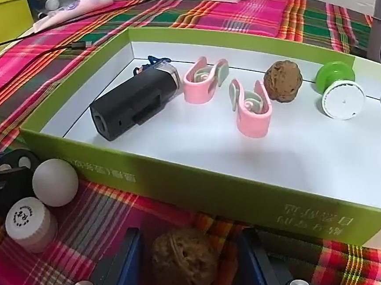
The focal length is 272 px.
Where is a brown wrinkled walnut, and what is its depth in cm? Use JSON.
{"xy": [184, 262], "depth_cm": 10.5}
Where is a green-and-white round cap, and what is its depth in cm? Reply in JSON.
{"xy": [340, 94], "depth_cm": 15.9}
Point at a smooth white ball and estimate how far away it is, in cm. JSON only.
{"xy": [56, 182], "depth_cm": 12.9}
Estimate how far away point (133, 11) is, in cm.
36.4
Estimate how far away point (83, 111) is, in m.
0.196
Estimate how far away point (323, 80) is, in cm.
18.0
